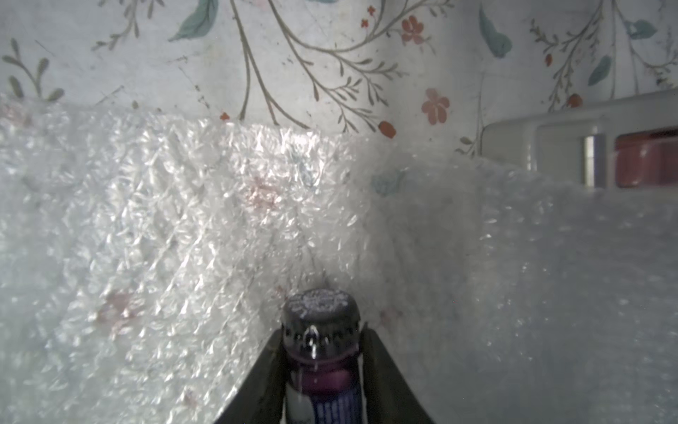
Query: With the bubble wrap at (170,221) held fixed, is a leftward move what the gripper needs to line up with it?
Result: Yes.
Query: which direction does the bubble wrap at (170,221) need to be dragged to reach the purple bottle, right or left?
Result: right
Query: Picture-wise, does getting the purple bottle to the bubble wrap at (170,221) require moving it down or up?
Result: up
